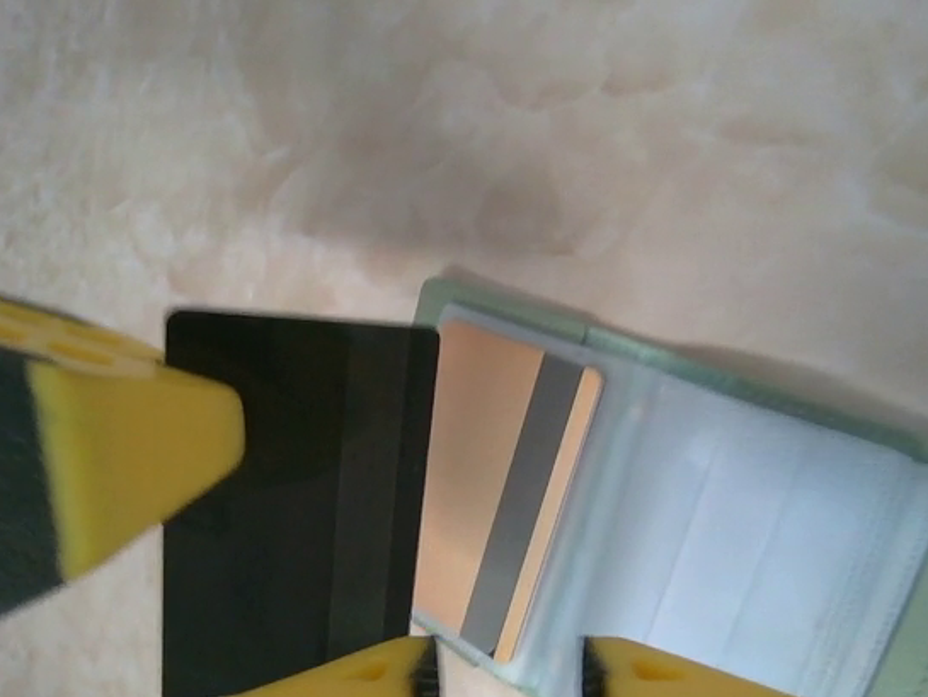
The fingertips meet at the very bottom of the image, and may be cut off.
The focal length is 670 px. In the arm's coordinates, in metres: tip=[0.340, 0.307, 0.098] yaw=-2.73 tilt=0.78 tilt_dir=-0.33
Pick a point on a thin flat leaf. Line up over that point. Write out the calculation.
Thin flat leaf: pixel (295, 512)
Spot straight below the gripper: (702, 580)
Offset right in the picture: about -0.063 m
Offset up in the picture: about 0.018 m
Picture right, in the arm's axes = (cos(yaw), sin(yaw)) = (cos(-2.73), sin(-2.73)) = (-0.916, -0.400)
Picture up, in the arm's axes = (-sin(yaw), cos(yaw)) = (0.400, -0.916)
Move = offset right * picture right + offset up * picture up = -0.063 * (-0.916, -0.400) + 0.018 * (0.400, -0.916) = (0.065, 0.009) m
Target = tip + move = (0.340, 0.307) + (0.065, 0.009) = (0.405, 0.316) m
Length of the move = sqrt(0.065^2 + 0.009^2) = 0.066 m
Lined up before moving (within 0.02 m)? 0.066 >= 0.02, so no
